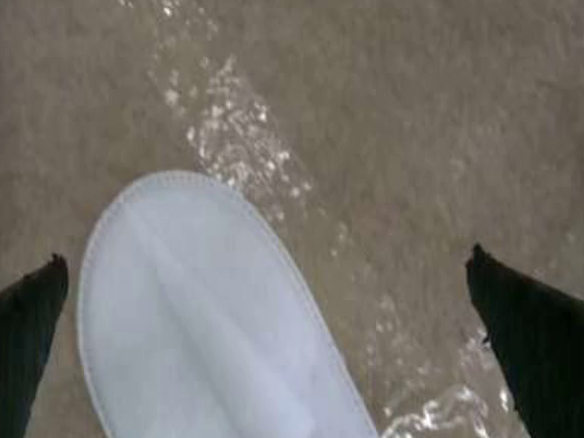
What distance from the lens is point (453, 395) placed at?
23.3 cm

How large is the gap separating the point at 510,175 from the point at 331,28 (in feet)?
0.342

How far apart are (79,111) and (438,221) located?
0.639ft

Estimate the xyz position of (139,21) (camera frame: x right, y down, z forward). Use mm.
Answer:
(-86, -83, 277)

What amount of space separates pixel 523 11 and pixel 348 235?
0.120 m

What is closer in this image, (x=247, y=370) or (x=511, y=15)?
(x=247, y=370)

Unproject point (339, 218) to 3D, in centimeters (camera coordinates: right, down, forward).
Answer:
(2.3, 0.0, 25.2)

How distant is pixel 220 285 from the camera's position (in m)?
0.238

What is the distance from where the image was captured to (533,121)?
0.256 m

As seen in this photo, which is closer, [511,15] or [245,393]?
[245,393]

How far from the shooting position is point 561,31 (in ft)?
0.864

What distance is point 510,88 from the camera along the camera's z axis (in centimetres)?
25.9

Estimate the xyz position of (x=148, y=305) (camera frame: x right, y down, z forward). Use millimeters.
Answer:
(-72, 32, 238)

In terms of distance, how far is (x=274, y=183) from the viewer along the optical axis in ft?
0.842

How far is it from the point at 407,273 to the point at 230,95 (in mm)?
114

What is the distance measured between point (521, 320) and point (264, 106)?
0.179 metres

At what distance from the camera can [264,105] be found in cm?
26.5

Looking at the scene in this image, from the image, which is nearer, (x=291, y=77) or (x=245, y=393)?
(x=245, y=393)

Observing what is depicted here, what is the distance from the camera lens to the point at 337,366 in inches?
9.22

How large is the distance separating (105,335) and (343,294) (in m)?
0.119

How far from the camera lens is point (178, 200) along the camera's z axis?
248 mm
